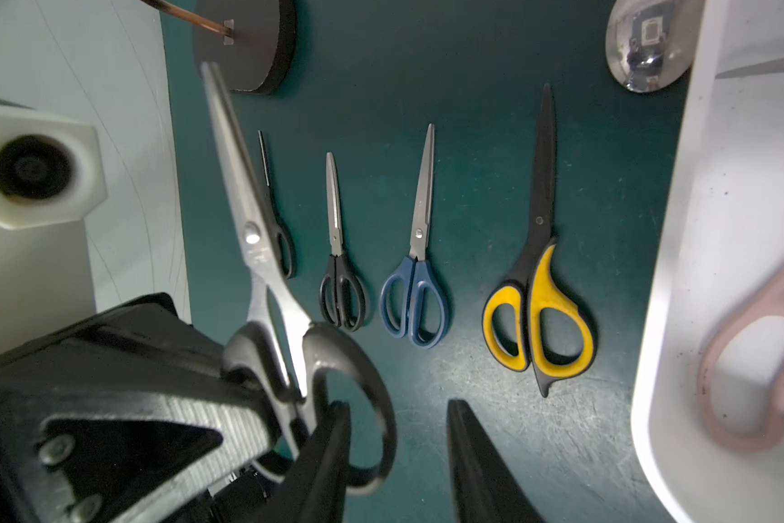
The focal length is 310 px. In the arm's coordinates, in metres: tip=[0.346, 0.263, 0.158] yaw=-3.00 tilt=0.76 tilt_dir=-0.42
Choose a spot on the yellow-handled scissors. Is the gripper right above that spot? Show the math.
Yellow-handled scissors: pixel (526, 290)
Where the gripper would land: (526, 318)
Gap right in the picture: about -0.002 m
Gap up in the picture: about 0.017 m
Picture right, in the arm's axes = (cos(yaw), sin(yaw)) = (cos(-3.00), sin(-3.00)) = (-0.990, -0.141)
Picture up, in the arm's axes = (-sin(yaw), cos(yaw)) = (0.141, -0.990)
Move = gap right * picture right + gap up * picture up = -0.002 * (-0.990, -0.141) + 0.017 * (0.141, -0.990) = (0.004, -0.017) m
Goal = tip + move = (0.346, 0.263) + (0.004, -0.017) = (0.350, 0.246) m
Distance to move = sqrt(0.004^2 + (-0.017)^2) = 0.017 m
Lined up (within 0.02 m)? 0.017 < 0.02, so yes
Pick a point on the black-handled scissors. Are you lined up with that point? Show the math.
Black-handled scissors: pixel (342, 292)
Where the gripper would land: (526, 318)
Gap right in the picture: about -0.172 m
Gap up in the picture: about -0.007 m, ignoring height (the point only appears above the landing spot because of the viewpoint)
Picture right, in the arm's axes = (cos(yaw), sin(yaw)) = (cos(-3.00), sin(-3.00)) = (-0.990, -0.141)
Picture up, in the arm's axes = (-sin(yaw), cos(yaw)) = (0.141, -0.990)
Move = gap right * picture right + gap up * picture up = -0.172 * (-0.990, -0.141) + (-0.007) * (0.141, -0.990) = (0.169, 0.031) m
Goal = tip + move = (0.346, 0.263) + (0.169, 0.031) = (0.515, 0.294) m
Distance to move = sqrt(0.169^2 + 0.031^2) = 0.172 m
Lined up (within 0.02 m)? 0.172 >= 0.02, so no
